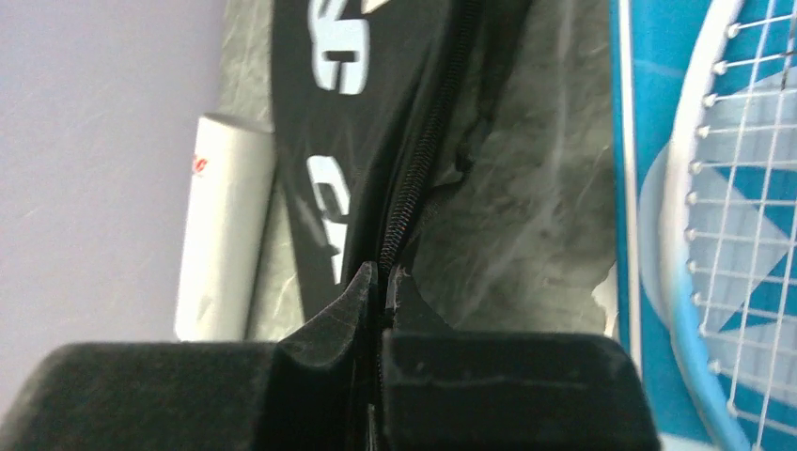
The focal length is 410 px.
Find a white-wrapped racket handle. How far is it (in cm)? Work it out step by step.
Location: (233, 154)
Endpoints: (187, 225), (262, 235)
Size in pixels = √((262 - 187)² + (235 - 225)²) = 76 px
True size ≈ 6.2 cm
Depth = focal length · true size / size in pixels = 410 · 6.2 / 76 = 33.4 cm
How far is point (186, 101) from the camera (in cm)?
50.7
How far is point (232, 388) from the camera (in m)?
0.031
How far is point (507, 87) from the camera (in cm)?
18.4
